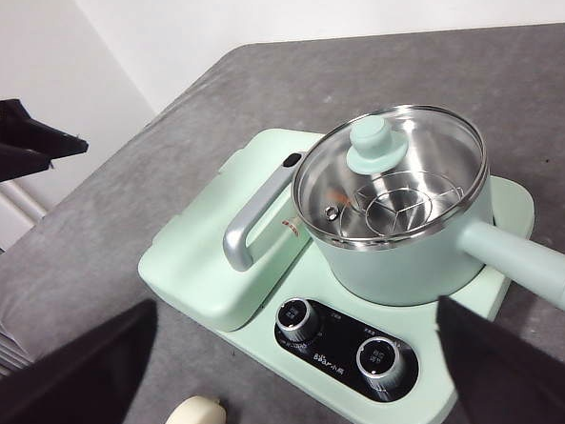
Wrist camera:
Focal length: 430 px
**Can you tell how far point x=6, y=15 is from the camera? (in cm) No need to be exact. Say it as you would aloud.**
one hundred twenty-two centimetres

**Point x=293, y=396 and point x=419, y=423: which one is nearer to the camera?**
point x=419, y=423

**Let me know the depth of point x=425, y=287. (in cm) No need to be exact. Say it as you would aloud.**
thirty-three centimetres

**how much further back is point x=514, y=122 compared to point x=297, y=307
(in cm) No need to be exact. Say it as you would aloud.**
fourteen centimetres

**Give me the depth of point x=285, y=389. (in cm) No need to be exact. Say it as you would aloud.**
forty-one centimetres

